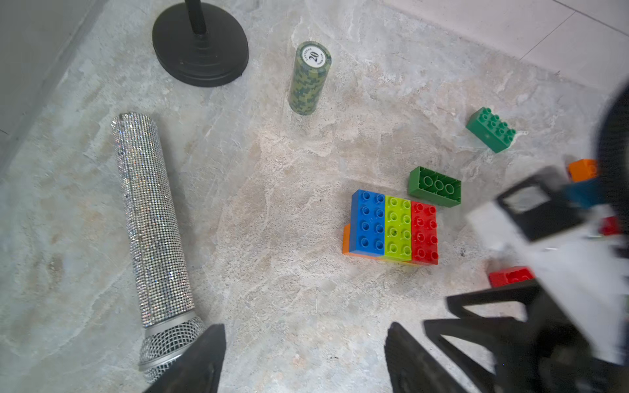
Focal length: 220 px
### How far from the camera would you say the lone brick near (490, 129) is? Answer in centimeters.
32.9 cm

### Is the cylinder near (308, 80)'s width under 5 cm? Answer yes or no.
yes

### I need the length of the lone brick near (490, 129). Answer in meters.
0.069 m

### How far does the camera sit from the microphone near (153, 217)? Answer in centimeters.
19.0 cm

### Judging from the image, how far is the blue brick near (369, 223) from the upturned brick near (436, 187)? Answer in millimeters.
127 mm

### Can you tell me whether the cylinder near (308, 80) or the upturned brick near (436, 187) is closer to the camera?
the cylinder

